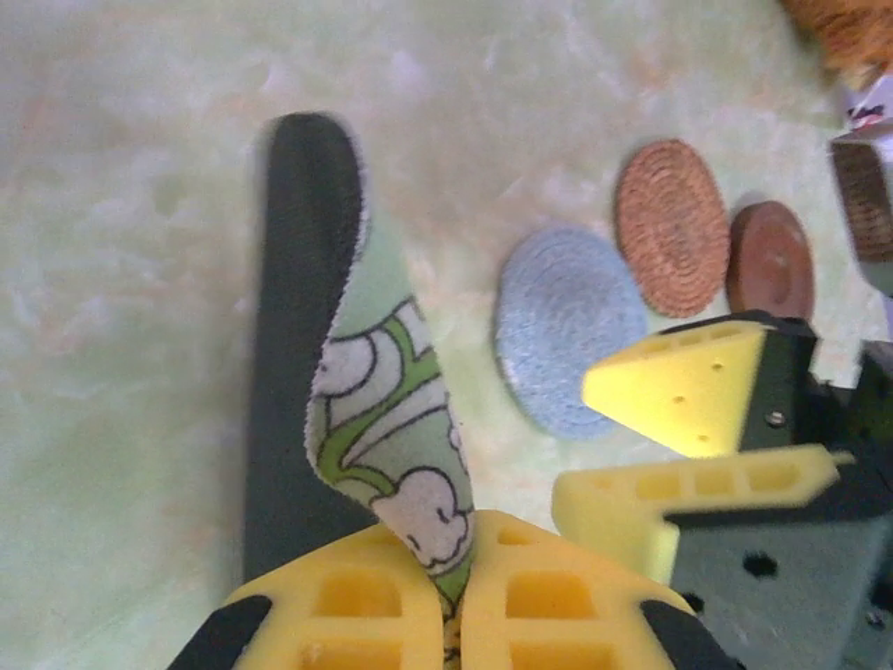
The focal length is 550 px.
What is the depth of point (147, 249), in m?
0.176
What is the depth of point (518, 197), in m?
0.266
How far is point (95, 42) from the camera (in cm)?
17.0
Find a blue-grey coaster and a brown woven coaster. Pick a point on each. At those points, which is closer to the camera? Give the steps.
Blue-grey coaster: pixel (572, 307), depth ≈ 27.7 cm
Brown woven coaster: pixel (671, 212), depth ≈ 32.9 cm
Compare the depths: 27.7 < 32.9
Closer to the camera: blue-grey coaster
